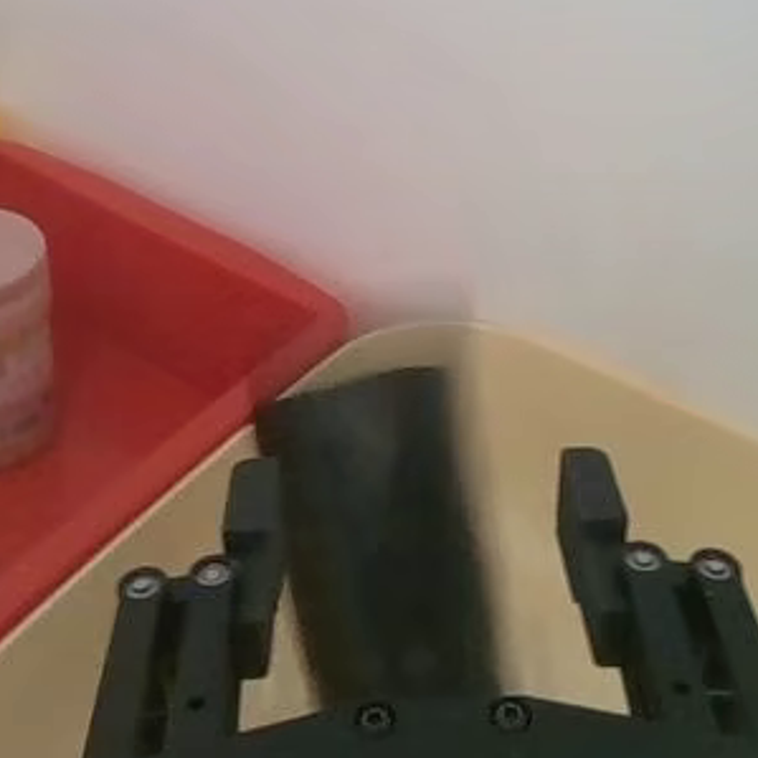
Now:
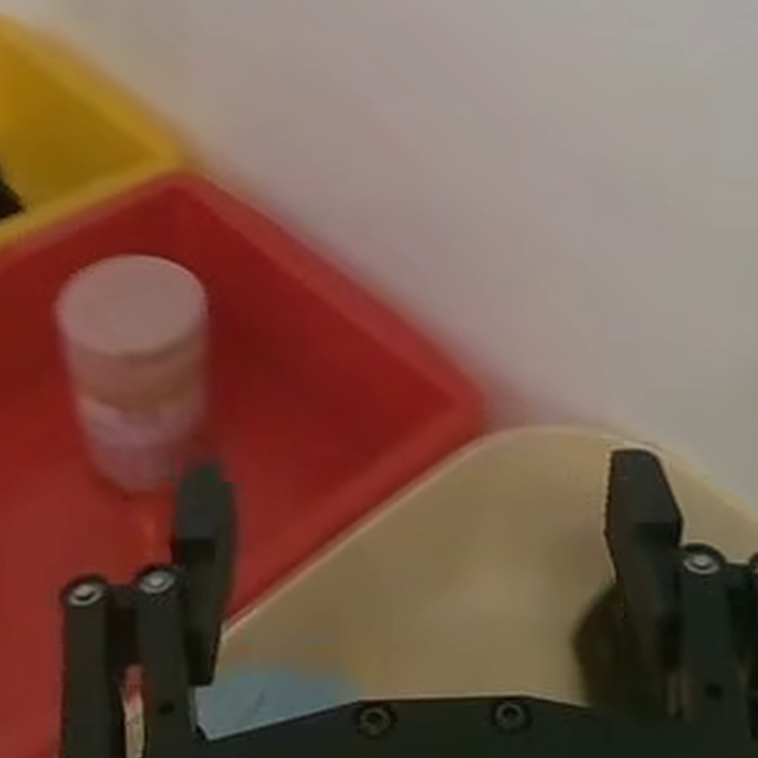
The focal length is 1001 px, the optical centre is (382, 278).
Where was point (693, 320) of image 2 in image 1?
[541, 195]
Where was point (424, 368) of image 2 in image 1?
[282, 290]
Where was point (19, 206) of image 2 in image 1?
out of view
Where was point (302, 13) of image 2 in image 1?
out of view
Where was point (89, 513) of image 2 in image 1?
out of view
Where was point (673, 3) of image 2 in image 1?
out of view
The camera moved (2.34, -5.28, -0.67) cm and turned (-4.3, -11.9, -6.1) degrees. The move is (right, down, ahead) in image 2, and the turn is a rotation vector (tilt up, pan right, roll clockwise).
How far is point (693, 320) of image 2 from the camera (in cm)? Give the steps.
Match in image 1: (541, 195)
Lens distortion: small
Corrected for the turn = (541, 195) rotated by (4.3, 11.9, 6.1) degrees = (780, 142)
Shift in y = 142 - 320 = -178 px
Pixels from centre = 142 - 278 = -136 px
Depth = (focal length · move down - pixels from centre · move ahead) / shift = (1001 · (-5.28) - (-136) · (-0.67)) / (-178) = (-5285.28 - 91.12) / (-178) = -5376.4 / (-178) = 30.2 cm
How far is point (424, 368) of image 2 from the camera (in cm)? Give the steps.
Match in image 1: (282, 290)
Lens distortion: small
Corrected for the turn = (282, 290) rotated by (4.3, 11.9, 6.1) degrees = (494, 215)
Shift in y = 215 - 368 = -153 px
Pixels from centre = 215 - 278 = -63 px
Depth = (focal length · move down - pixels from centre · move ahead) / shift = (1001 · (-5.28) - (-63) · (-0.67)) / (-153) = (-5285.28 - 42.21) / (-153) = -5327.49 / (-153) = 34.8 cm
